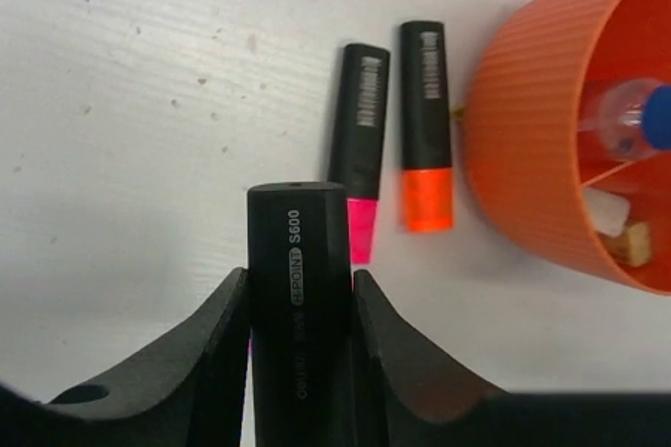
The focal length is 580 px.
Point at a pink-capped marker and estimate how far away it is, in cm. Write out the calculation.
Pixel: (358, 163)
Edge pixels: (330, 152), (382, 157)
Size in pixels = √((382 - 330)² + (157 - 152)²) = 52 px
True size ≈ 2.5 cm
Depth = focal length · true size / size in pixels = 580 · 2.5 / 52 = 27.9 cm
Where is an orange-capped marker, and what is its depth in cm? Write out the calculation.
Pixel: (425, 125)
Edge pixels: (422, 21), (427, 231)
Size in pixels = √((427 - 422)² + (231 - 21)²) = 210 px
True size ≈ 10.4 cm
Depth = focal length · true size / size in pixels = 580 · 10.4 / 210 = 28.7 cm
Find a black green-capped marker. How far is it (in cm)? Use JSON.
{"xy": [298, 365], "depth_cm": 14.1}
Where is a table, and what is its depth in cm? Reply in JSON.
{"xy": [66, 81], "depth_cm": 23.6}
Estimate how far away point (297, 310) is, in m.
0.14
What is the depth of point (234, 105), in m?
0.26
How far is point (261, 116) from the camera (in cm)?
26.9
